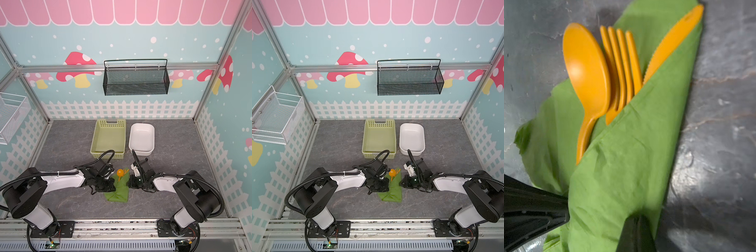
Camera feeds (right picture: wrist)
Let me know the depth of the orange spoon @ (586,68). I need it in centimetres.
Somewhere near 9.5 cm.
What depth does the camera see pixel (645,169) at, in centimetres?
Around 8.5 cm.
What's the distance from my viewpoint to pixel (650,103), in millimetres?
It's 78 mm away.
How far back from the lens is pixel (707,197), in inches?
That's 2.8 in.
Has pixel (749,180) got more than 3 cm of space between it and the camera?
yep
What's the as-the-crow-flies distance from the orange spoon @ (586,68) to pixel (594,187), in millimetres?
They're about 64 mm apart.
